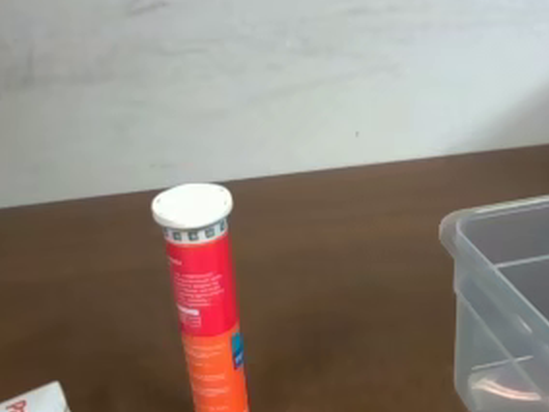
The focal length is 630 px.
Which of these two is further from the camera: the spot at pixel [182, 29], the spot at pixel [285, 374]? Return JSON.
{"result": "spot at pixel [182, 29]"}

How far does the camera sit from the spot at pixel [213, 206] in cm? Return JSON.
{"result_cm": 26.6}

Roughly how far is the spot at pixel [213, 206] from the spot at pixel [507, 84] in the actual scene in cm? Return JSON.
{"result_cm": 45.9}

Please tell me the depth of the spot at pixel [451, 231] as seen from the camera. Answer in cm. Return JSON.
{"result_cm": 30.5}

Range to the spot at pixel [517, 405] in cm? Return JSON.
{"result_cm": 27.2}

